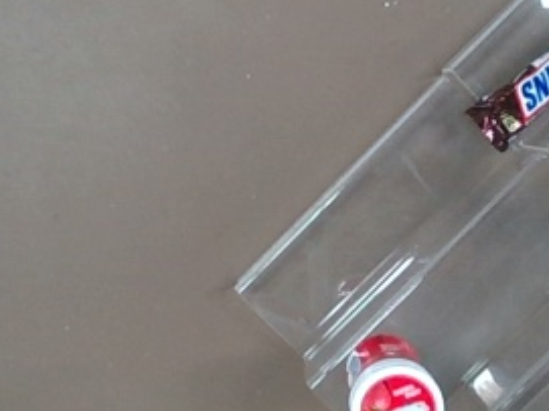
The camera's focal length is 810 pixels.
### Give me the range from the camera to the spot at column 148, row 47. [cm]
Close to 61.2 cm.

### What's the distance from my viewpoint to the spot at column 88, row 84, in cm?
I'd say 61.5 cm.

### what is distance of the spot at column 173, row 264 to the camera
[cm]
Looks like 62.7 cm.

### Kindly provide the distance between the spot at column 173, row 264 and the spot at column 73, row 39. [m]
About 0.187 m.

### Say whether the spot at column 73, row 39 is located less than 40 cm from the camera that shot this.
nope

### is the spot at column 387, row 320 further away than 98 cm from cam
nope

